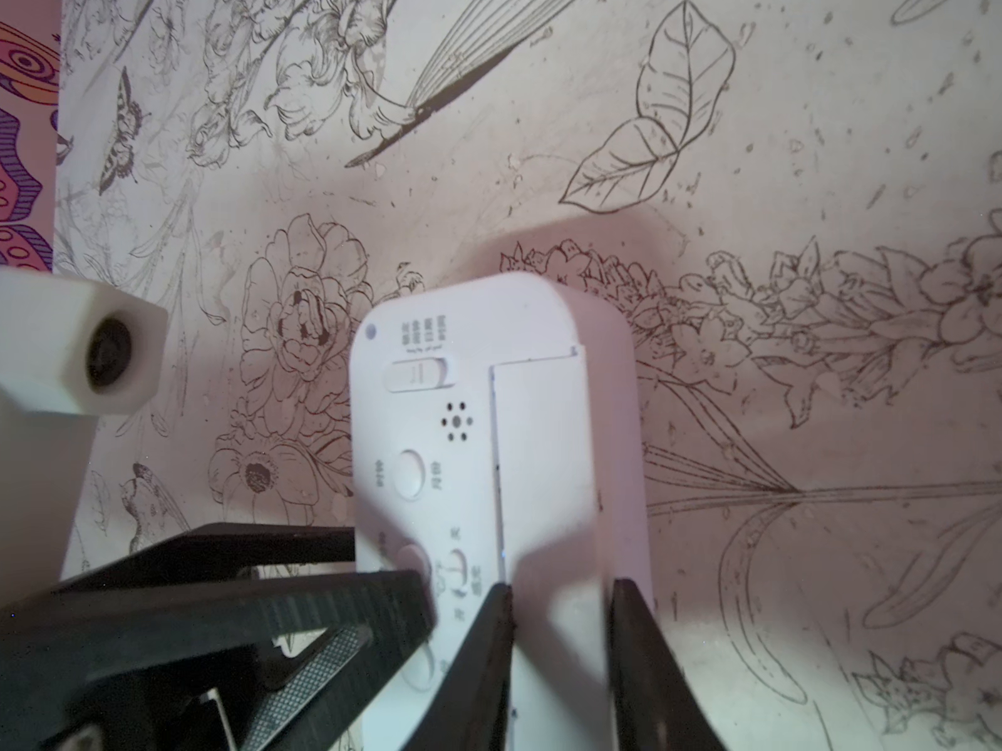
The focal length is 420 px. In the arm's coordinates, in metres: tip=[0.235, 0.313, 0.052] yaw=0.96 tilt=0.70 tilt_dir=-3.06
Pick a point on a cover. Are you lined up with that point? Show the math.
Cover: pixel (543, 455)
Spot straight below the gripper: (564, 609)
Gap right in the image ≈ -0.002 m
Gap up in the image ≈ 0.033 m
Image right, in the arm's axes = (cos(yaw), sin(yaw)) = (cos(0.96), sin(0.96)) = (0.574, 0.819)
Image up, in the arm's axes = (-sin(yaw), cos(yaw)) = (-0.819, 0.574)
Move = gap right × image right + gap up × image up = -0.002 × (0.574, 0.819) + 0.033 × (-0.819, 0.574) = (-0.028, 0.017) m
Target = tip + move = (0.235, 0.313) + (-0.028, 0.017) = (0.207, 0.330) m
Distance to move = √((-0.028)² + 0.017²) = 0.033 m
Lined up (within 0.02 m)? 0.033 ≥ 0.02, so no
